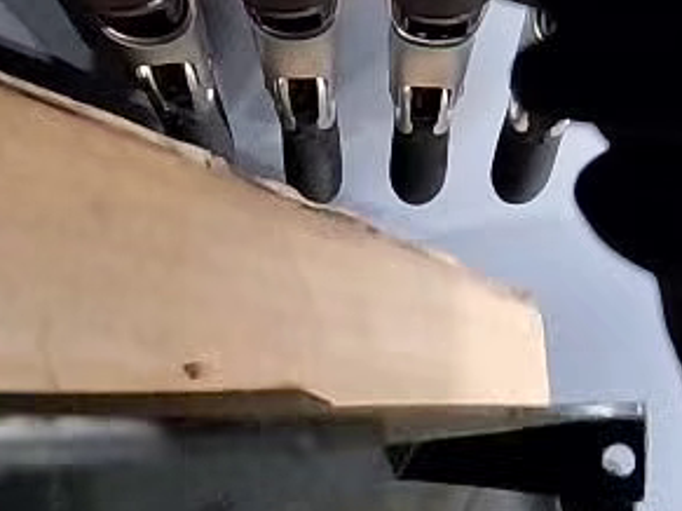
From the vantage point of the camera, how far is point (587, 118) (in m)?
0.066

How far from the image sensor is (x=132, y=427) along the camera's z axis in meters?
0.067

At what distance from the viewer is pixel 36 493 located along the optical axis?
0.184 feet

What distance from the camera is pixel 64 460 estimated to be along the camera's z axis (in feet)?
0.192

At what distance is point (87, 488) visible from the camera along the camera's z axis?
0.198ft

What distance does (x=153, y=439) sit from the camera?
2.66 inches
